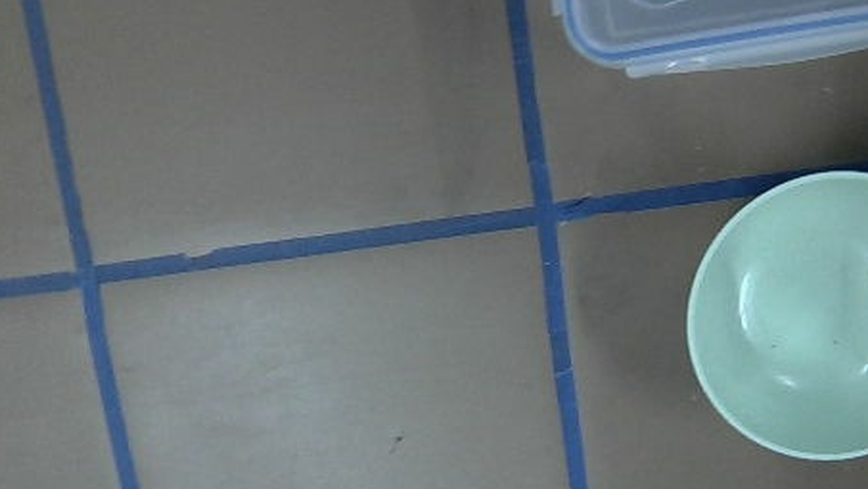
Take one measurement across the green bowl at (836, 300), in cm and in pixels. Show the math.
Actual size ≈ 13.4 cm
Opposite edges: (834, 173), (834, 457)
Apparent size = 457 − 173 = 284 px
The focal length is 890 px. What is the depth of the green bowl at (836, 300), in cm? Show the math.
Depth = focal length × actual size ÷ apparent size = 890 × 13.4 ÷ 284 = 42.0 cm
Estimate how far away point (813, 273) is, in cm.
45.8
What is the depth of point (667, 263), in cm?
46.6
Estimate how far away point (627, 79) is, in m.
0.449
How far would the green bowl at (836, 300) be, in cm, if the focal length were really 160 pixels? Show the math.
Depth = focal length × actual size ÷ apparent size = 160 × 13.4 ÷ 284 = 7.5 cm
